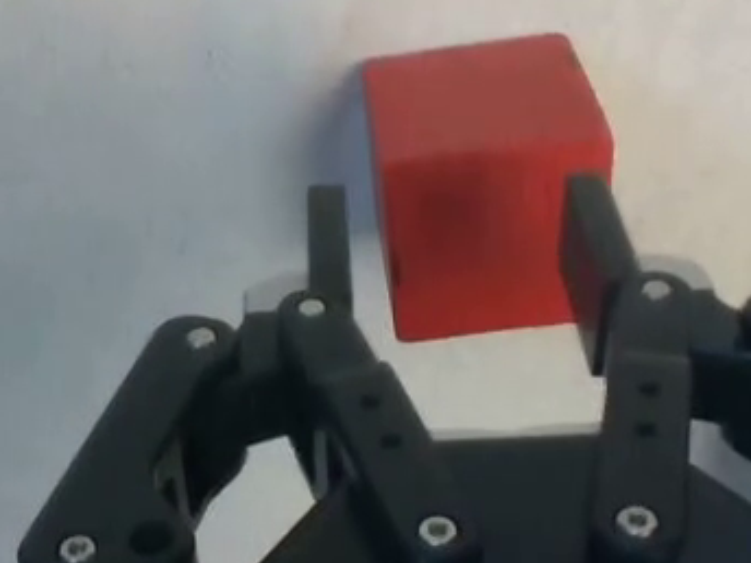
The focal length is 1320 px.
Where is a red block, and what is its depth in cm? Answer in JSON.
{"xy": [485, 177], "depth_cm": 27.7}
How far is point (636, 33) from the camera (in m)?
0.32
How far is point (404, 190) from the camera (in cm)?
27.8
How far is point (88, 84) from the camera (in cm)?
32.3
